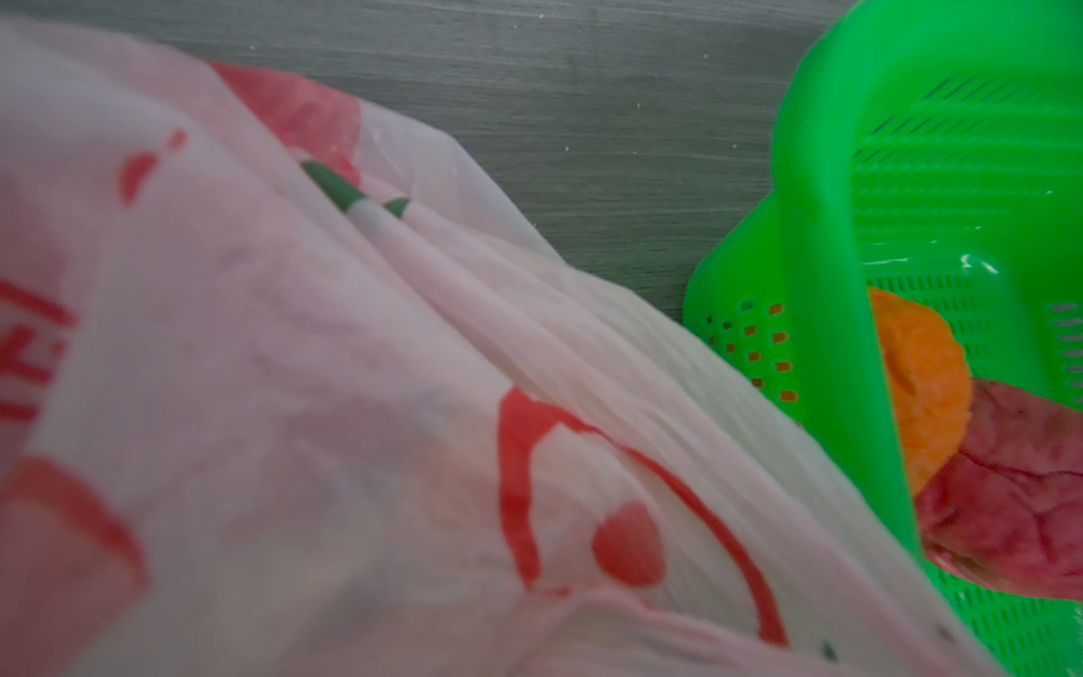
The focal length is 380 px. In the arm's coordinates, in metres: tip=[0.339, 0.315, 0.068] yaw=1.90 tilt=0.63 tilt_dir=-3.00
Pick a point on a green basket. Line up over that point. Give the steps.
Green basket: at (927, 198)
Spot straight below the gripper: (508, 503)
Offset right in the picture ≈ 0.179 m
Offset up in the picture ≈ 0.119 m
Picture right, in the arm's axes = (cos(yaw), sin(yaw)) = (cos(1.90), sin(1.90)) = (-0.323, 0.946)
Picture up, in the arm's axes = (-sin(yaw), cos(yaw)) = (-0.946, -0.323)
Move = offset right × picture right + offset up × picture up = 0.179 × (-0.323, 0.946) + 0.119 × (-0.946, -0.323) = (-0.170, 0.131) m
Target = tip + move = (0.339, 0.315) + (-0.170, 0.131) = (0.169, 0.446) m
Length of the move = √((-0.170)² + 0.131²) = 0.215 m
Lined up before moving (within 0.02 m)? 0.215 ≥ 0.02, so no
